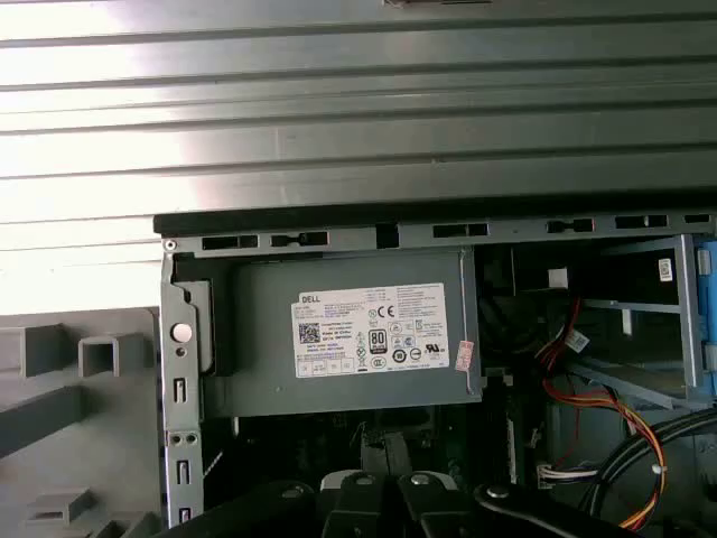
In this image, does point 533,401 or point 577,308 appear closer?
point 577,308

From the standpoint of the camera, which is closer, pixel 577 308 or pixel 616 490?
pixel 577 308

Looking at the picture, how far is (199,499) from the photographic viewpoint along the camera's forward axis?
0.204 metres

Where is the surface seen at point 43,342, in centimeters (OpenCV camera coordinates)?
(-25.1, 5.4, 34.8)

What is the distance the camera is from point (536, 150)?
1.278 feet

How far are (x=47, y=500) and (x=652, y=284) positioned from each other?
46.6cm

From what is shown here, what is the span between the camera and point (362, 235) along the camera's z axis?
0.706 ft

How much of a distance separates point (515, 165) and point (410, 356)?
0.242 m

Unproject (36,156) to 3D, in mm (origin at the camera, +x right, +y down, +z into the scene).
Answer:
(-280, -102, 380)

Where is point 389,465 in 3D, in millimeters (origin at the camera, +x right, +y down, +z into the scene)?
(9, 59, 135)

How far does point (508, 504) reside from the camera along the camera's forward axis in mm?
100

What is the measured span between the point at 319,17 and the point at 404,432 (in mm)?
364

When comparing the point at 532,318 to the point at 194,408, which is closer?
the point at 194,408

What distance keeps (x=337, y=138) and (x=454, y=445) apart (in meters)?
0.278

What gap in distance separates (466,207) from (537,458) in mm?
236

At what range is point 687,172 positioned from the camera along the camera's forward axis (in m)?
0.391

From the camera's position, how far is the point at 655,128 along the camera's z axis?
0.393 m

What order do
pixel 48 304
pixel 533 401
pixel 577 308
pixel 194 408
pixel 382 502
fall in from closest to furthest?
pixel 382 502, pixel 194 408, pixel 577 308, pixel 533 401, pixel 48 304

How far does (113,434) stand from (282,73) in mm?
340

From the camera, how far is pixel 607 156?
391 millimetres

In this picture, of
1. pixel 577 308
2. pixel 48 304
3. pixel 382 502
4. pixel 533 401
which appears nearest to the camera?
pixel 382 502

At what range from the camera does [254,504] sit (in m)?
0.098

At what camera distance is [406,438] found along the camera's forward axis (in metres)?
0.360
